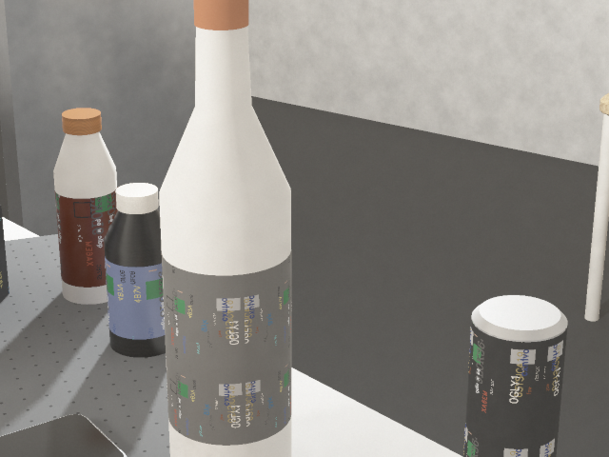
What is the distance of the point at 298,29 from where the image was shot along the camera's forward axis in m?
3.931

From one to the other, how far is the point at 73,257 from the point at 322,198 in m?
2.258

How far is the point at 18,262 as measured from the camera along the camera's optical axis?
1.120m

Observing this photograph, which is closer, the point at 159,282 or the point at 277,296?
the point at 277,296

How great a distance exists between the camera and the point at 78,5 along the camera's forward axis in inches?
105.37

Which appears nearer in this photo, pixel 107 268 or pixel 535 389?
pixel 535 389

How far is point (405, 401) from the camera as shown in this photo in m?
2.329

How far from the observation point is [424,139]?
3.714 metres

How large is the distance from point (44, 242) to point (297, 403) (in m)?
0.364

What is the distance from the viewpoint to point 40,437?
0.839 metres

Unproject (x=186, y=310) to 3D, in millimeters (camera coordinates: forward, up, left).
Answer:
(745, -47, 68)

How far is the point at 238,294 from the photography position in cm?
73.5

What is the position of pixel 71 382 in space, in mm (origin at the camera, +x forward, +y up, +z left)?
(923, -109, 165)

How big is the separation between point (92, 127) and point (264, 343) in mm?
318

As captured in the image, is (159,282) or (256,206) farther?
(159,282)

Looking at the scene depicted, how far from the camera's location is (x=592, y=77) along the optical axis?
343.7 centimetres

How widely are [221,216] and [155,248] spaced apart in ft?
0.735
